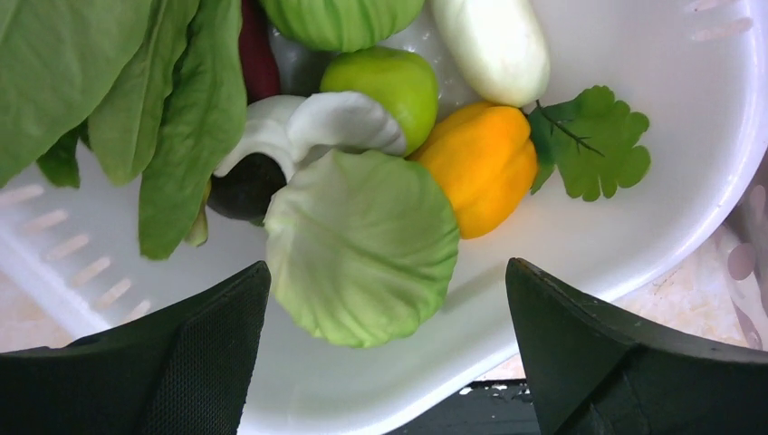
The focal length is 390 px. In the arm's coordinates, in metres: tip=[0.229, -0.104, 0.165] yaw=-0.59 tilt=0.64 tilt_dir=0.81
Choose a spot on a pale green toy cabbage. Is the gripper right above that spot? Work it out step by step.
Pale green toy cabbage: pixel (363, 249)
Spot straight below the gripper: (385, 254)
Gap right in the image: about -0.009 m
Gap up in the image: about 0.002 m
Image right, in the arm's axes = (cos(yaw), sin(yaw)) = (cos(-0.59), sin(-0.59)) = (0.831, -0.556)
Image up, in the arm's axes = (-sin(yaw), cos(yaw)) = (0.556, 0.831)
Move = gap right * image right + gap up * image up = -0.009 * (0.831, -0.556) + 0.002 * (0.556, 0.831) = (-0.006, 0.007) m
Goal = tip + move = (0.229, -0.104) + (-0.006, 0.007) = (0.223, -0.097) m
Distance to move = sqrt((-0.006)^2 + 0.007^2) = 0.009 m
Lined up (within 0.02 m)? 0.009 < 0.02, so yes
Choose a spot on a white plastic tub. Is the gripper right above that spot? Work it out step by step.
White plastic tub: pixel (652, 208)
Spot straight below the gripper: (385, 254)
Gap right in the image: about 0.126 m
Gap up in the image: about 0.015 m
Image right, in the arm's axes = (cos(yaw), sin(yaw)) = (cos(-0.59), sin(-0.59)) = (0.831, -0.556)
Image up, in the arm's axes = (-sin(yaw), cos(yaw)) = (0.556, 0.831)
Move = gap right * image right + gap up * image up = 0.126 * (0.831, -0.556) + 0.015 * (0.556, 0.831) = (0.113, -0.058) m
Goal = tip + move = (0.229, -0.104) + (0.113, -0.058) = (0.342, -0.162) m
Distance to move = sqrt(0.113^2 + (-0.058)^2) = 0.127 m
Lined up (within 0.02 m)? 0.127 >= 0.02, so no
